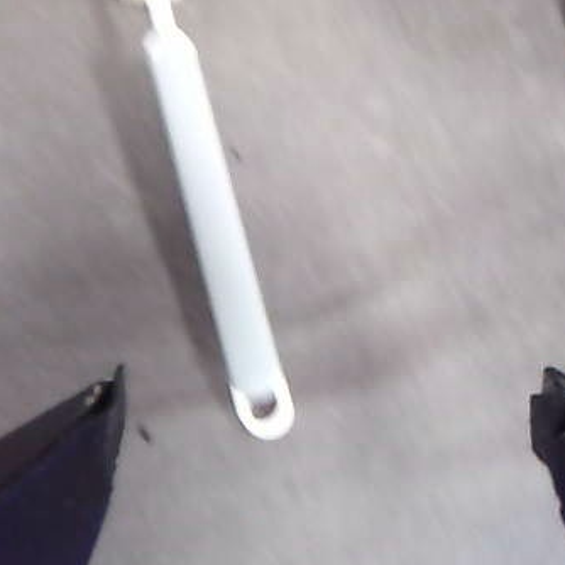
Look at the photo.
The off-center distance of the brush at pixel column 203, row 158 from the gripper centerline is 5 cm left.
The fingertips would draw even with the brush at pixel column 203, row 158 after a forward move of 17 cm.
